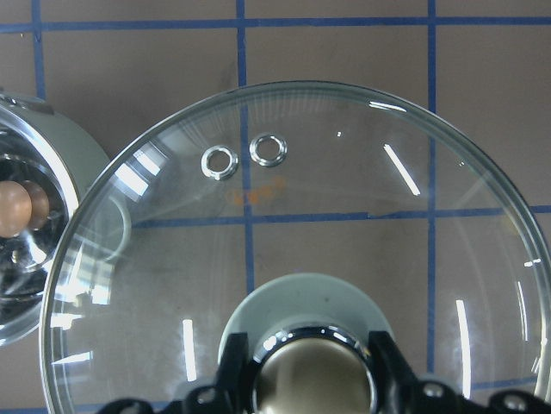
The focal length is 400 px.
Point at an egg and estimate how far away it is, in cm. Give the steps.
Location: (15, 204)
Opposite edges: (15, 182), (15, 235)
Size in pixels = 235 − 182 = 53 px
Physical size ≈ 5.6 cm
Distance = focal length × physical size ÷ size in pixels = 400 × 5.6 ÷ 53 = 42.3 cm
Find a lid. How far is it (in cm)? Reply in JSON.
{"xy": [366, 226], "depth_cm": 50.4}
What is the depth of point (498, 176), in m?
0.19
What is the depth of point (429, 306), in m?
0.52
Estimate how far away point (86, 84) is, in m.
0.48
